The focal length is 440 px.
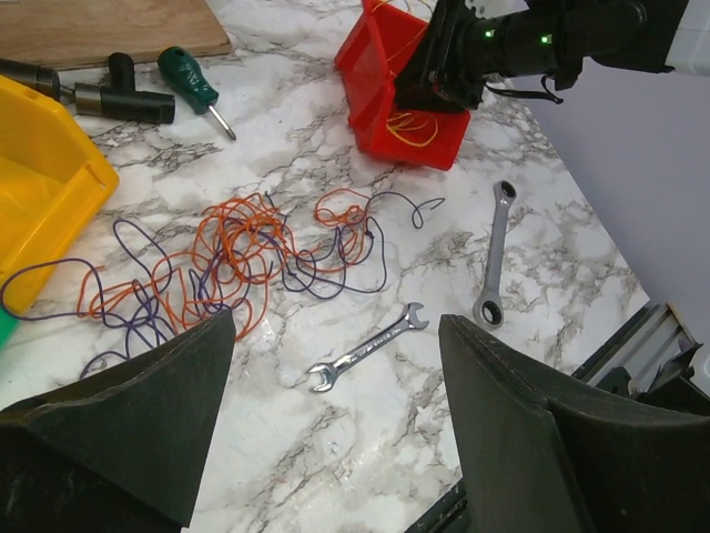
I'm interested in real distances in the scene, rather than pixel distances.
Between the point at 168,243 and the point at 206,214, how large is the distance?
4.4 centimetres

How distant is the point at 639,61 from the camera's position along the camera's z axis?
318 mm

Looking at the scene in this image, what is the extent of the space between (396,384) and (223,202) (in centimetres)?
23.0

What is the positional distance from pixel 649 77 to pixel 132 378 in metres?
0.762

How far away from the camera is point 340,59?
0.518 meters

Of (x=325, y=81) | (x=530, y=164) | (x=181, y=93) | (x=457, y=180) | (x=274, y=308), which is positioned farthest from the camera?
(x=530, y=164)

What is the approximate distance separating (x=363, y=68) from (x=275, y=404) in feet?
1.197

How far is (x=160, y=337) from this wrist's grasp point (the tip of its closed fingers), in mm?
226

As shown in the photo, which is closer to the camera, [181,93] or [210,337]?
[210,337]

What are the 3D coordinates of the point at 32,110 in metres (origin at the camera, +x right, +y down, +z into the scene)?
(-0.206, -0.102, 0.273)

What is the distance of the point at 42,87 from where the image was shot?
0.332 m

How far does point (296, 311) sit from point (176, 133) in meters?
0.198

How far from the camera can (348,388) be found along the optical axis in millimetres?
381

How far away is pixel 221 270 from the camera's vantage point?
0.367 m

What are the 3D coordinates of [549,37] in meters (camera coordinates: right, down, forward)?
(0.159, -0.194, 0.356)

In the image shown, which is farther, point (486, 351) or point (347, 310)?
point (347, 310)

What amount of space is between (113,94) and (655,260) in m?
0.759

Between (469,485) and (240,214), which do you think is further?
(240,214)

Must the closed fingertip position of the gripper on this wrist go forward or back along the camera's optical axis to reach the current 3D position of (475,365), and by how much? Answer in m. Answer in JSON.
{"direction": "back", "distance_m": 0.040}

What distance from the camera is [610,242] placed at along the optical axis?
69.2cm

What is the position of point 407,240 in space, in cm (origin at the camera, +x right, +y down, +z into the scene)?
(5.5, -3.5, 48.3)

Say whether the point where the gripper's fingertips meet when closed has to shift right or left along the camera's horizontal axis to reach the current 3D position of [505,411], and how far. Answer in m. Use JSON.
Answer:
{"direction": "right", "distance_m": 0.036}

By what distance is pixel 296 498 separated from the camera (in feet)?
1.069

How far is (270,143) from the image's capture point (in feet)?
1.457

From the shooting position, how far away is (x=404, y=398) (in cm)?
40.3

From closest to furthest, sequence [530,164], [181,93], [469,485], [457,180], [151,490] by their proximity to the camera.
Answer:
[151,490]
[469,485]
[181,93]
[457,180]
[530,164]

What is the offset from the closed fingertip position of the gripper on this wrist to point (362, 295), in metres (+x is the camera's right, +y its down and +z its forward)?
(0.010, 0.005, 0.276)
